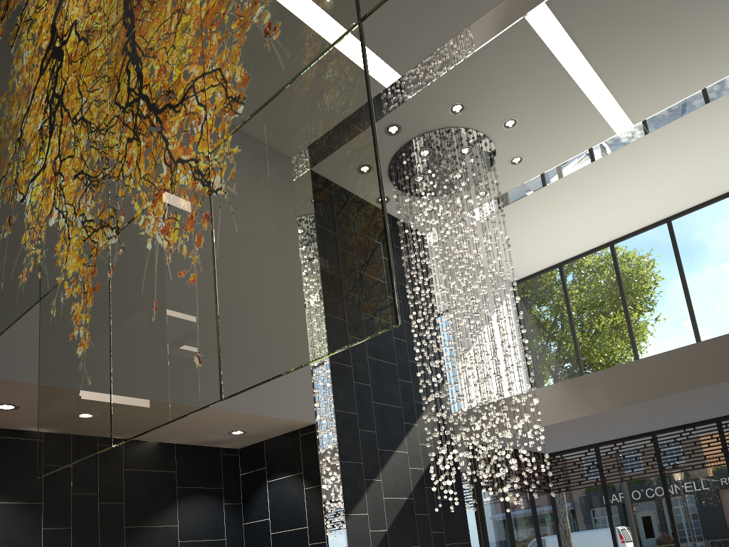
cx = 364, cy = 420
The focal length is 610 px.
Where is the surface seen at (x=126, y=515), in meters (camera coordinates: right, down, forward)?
(-2.30, 0.91, 5.93)

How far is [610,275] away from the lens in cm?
979

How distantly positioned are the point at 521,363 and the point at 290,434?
531 centimetres

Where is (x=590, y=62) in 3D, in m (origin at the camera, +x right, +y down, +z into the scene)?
(2.25, -3.57, 6.12)

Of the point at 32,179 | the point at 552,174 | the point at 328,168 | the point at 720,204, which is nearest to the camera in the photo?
the point at 328,168

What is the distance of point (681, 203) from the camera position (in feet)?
29.3

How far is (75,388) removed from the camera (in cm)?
168

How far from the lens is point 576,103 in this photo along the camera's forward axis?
6669 millimetres

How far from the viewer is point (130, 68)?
5.43 feet

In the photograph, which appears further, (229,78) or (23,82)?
(23,82)

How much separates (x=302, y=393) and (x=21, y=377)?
2.68m

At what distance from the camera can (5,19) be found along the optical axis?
248 cm

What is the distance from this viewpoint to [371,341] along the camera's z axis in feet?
24.2

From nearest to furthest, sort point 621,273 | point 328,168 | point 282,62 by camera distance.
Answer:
point 328,168 < point 282,62 < point 621,273

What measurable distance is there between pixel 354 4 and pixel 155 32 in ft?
2.52

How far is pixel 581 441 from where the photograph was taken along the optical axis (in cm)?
930

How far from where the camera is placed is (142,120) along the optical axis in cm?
157

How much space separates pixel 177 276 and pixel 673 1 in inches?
247

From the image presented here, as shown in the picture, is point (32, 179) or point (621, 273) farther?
point (621, 273)

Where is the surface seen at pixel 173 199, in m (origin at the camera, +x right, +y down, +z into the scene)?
(-0.44, -0.52, 1.43)

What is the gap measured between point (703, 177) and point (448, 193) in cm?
364

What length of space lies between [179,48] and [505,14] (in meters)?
5.11

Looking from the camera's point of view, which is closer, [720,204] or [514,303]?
[514,303]
